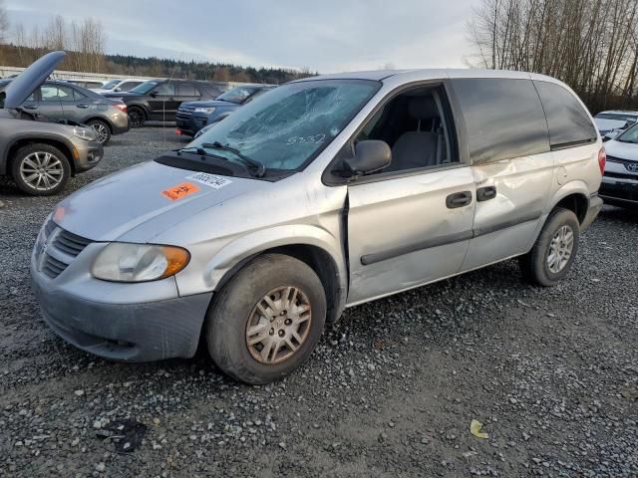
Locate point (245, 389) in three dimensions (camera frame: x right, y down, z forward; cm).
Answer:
(-41, 84, 279)

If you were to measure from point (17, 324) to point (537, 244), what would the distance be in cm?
402

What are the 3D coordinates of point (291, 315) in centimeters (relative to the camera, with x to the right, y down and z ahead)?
(-15, 43, 283)

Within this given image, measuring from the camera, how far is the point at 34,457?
221 centimetres

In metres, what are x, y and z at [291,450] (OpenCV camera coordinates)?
(-0.13, 0.99, 2.36)

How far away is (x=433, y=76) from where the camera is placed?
3.50 meters

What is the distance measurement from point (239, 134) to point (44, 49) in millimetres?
57081

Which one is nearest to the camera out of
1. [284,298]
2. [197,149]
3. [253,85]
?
[284,298]

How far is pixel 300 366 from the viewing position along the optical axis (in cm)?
306

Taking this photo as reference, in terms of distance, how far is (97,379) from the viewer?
109 inches

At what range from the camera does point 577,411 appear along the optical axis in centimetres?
275

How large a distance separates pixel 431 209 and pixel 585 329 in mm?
1615

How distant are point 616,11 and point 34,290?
31.9 meters

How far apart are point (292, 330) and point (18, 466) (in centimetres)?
141

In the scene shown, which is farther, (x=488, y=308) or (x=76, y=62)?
(x=76, y=62)

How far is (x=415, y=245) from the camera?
3264mm

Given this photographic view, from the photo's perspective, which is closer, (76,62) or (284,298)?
(284,298)

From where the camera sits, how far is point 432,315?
383 centimetres

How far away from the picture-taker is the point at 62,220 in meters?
2.84

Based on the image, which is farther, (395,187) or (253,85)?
(253,85)

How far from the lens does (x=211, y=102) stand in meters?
14.5

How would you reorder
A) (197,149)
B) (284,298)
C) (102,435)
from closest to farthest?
(102,435) → (284,298) → (197,149)

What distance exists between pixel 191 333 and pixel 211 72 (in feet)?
103
